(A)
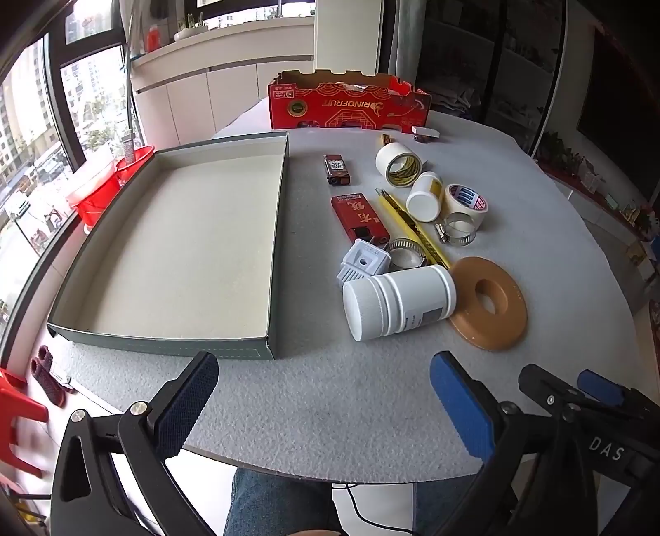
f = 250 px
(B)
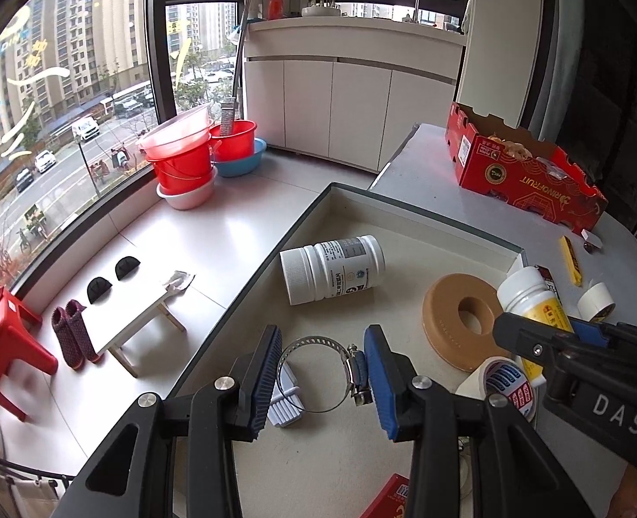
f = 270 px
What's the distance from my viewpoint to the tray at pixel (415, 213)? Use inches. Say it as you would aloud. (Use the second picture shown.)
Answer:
Nine inches.
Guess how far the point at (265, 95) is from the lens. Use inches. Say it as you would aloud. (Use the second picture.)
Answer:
Fifty inches.
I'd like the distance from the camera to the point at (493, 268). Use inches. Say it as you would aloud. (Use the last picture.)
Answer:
Nine inches.
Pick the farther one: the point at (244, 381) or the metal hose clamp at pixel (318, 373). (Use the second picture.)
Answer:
The metal hose clamp at pixel (318, 373).
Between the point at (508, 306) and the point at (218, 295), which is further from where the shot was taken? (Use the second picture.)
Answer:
The point at (218, 295).
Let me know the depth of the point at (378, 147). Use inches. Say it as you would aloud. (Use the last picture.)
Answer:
Forty-seven inches.
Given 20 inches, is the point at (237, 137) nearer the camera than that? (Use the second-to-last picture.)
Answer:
Yes.
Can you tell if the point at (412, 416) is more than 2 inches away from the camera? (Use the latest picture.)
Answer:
Yes.
